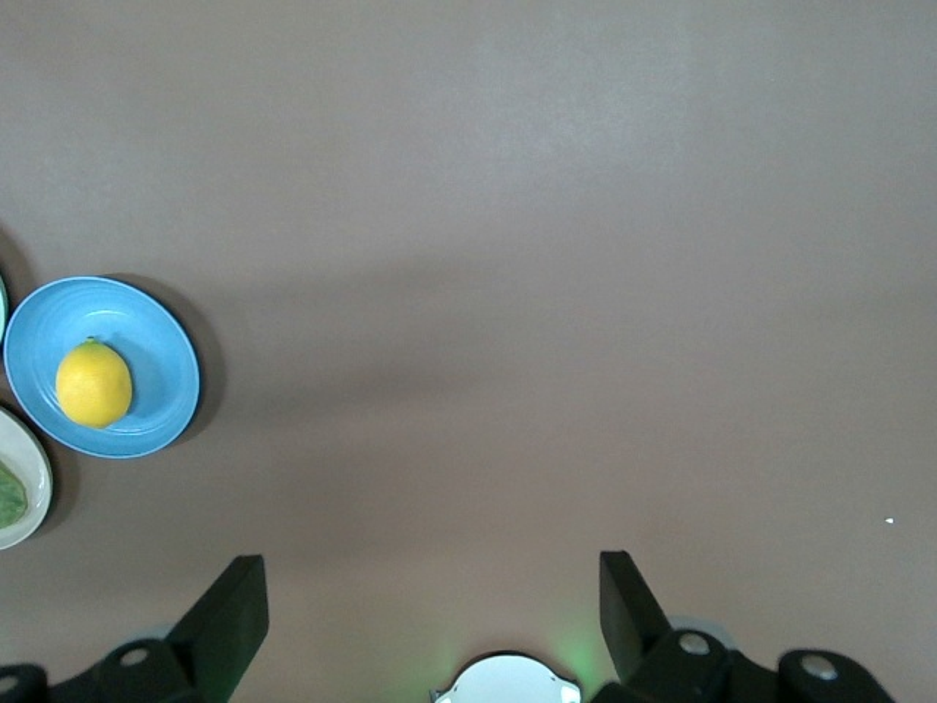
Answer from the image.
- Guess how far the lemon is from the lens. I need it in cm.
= 55.0
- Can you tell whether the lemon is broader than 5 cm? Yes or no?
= Yes
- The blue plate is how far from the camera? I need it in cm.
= 59.4
